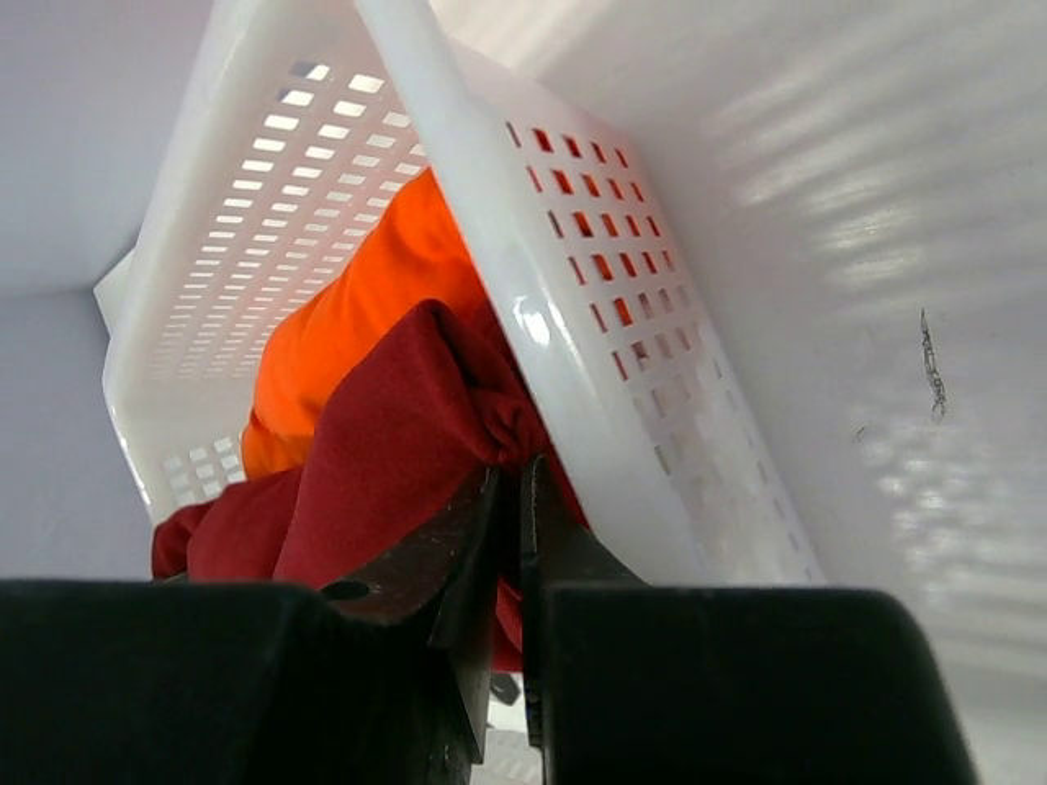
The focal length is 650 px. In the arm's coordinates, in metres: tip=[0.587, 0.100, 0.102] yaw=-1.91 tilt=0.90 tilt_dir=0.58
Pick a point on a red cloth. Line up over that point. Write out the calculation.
Red cloth: pixel (434, 408)
Where the gripper would land: (703, 381)
Offset right in the image ≈ -0.011 m
Offset up in the image ≈ 0.015 m, ignoring height (the point only appears below the landing spot because of the viewpoint)
Image right, in the arm's axes = (cos(yaw), sin(yaw)) = (cos(-1.91), sin(-1.91)) = (-0.333, -0.943)
Image up, in the arm's axes = (-sin(yaw), cos(yaw)) = (0.943, -0.333)
Move = offset right · image right + offset up · image up = -0.011 · (-0.333, -0.943) + 0.015 · (0.943, -0.333) = (0.018, 0.005) m
New position = tip + move = (0.587, 0.100) + (0.018, 0.005) = (0.605, 0.105) m
Length of the move = √(0.018² + 0.005²) = 0.019 m
Lined up already (within 0.02 m)? 0.019 < 0.02, so yes
